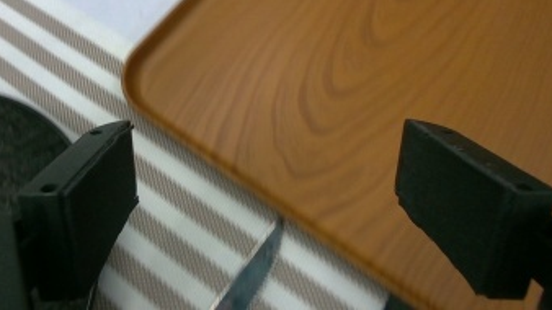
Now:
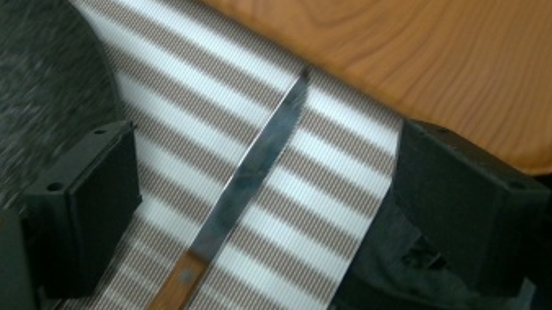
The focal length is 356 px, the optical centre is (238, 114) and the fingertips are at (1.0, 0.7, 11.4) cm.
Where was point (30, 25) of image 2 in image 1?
[32, 161]
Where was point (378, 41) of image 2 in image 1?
[351, 196]
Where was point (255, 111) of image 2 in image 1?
[229, 257]
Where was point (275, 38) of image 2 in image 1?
[253, 187]
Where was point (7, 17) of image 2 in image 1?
[14, 151]
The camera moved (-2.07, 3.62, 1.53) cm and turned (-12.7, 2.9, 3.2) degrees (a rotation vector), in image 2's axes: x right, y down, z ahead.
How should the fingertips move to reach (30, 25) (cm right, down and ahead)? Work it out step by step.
In image 1: (32, 161)
Lens distortion: small
Corrected for the turn = (32, 161) rotated by (12.7, -2.9, -3.2) degrees = (10, 94)
Parallax in y = 94 − 25 = 69 px
Pixels from centre = 94 − 114 = -20 px
Depth = (focal length × move down − pixels from centre × move ahead) ÷ parallax = (356 × 3.62 − (-20) × 1.53) ÷ 69 = (1288.72 − (-30.6)) ÷ 69 = 1319.32 ÷ 69 = 19.1 cm
Right of the camera = (x − centre x) × depth ÷ focal length = (30 − 238) × 19.1 ÷ 356 = -11.2 cm
Down from the camera = (y − centre y) × depth ÷ focal length = (25 − 114) × 19.1 ÷ 356 = -4.8 cm
Offset = (right, down, depth) − fingertips = (-11.2, -4.8, 19.1) − (1.0, 0.7, 11.4) = (-12.2, -5.5, 7.7) cm
Between the fingers? no
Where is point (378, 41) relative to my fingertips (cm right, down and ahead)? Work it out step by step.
In image 1: (351, 196)
Lens distortion: small
Corrected for the turn = (351, 196) rotated by (12.7, -2.9, -3.2) degrees = (331, 109)
Parallax in y = 109 − 41 = 68 px
Pixels from centre = 109 − 114 = -5 px
Depth = (focal length × move down − pixels from centre × move ahead) ÷ parallax = (356 × 3.62 − (-5) × 1.53) ÷ 68 = (1288.72 − (-7.65)) ÷ 68 = 1296.37 ÷ 68 = 19.1 cm
Right of the camera = (x − centre x) × depth ÷ focal length = (378 − 238) × 19.1 ÷ 356 = 7.5 cm
Down from the camera = (y − centre y) × depth ÷ focal length = (41 − 114) × 19.1 ÷ 356 = -3.9 cm
Offset = (right, down, depth) − fingertips = (7.5, -3.9, 19.1) − (1.0, 0.7, 11.4) = (6.5, -4.6, 7.7) cm
Between the fingers? no
